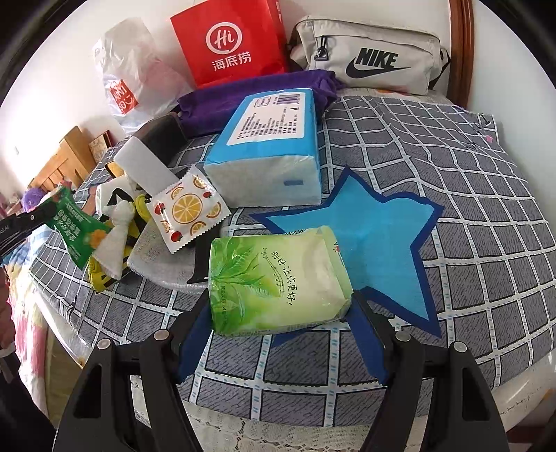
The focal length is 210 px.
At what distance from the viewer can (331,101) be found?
0.886 ft

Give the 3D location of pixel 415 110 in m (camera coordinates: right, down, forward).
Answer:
(0.235, -0.224, 0.278)

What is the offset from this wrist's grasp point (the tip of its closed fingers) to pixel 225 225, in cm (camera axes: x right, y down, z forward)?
(-5.1, -4.6, 5.3)

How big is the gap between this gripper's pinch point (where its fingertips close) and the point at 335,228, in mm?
67

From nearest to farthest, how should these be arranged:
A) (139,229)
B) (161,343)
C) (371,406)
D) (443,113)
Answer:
1. (161,343)
2. (371,406)
3. (139,229)
4. (443,113)

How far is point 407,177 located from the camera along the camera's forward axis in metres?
0.170

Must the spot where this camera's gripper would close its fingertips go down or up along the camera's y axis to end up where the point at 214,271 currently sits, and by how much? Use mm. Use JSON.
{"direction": "up", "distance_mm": 18}

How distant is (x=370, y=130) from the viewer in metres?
0.241

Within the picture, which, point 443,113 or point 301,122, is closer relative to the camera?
point 301,122

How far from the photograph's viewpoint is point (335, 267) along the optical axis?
110mm

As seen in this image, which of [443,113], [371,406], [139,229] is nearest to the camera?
[371,406]

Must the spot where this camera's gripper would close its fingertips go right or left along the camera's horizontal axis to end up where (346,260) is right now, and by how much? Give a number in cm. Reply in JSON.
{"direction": "right", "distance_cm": 4.3}

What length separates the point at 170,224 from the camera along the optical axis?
16.9 centimetres

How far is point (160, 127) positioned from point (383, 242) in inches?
12.64

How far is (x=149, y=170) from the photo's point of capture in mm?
168

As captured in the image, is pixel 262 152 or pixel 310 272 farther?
pixel 262 152

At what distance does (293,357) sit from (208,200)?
5.65 inches

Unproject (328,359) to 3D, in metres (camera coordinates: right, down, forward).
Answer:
(0.027, 0.072, 0.109)

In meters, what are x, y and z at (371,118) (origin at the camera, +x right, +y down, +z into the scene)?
(0.128, -0.171, 0.256)

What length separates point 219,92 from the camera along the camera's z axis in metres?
0.407

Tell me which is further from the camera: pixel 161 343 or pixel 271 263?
pixel 271 263

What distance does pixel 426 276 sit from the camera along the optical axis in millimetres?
125

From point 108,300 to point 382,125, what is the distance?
391 mm

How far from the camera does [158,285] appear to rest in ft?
0.542

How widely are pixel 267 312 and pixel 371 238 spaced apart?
0.096 m

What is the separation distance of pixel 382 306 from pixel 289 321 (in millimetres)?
65

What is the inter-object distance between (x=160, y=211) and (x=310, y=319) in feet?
0.517
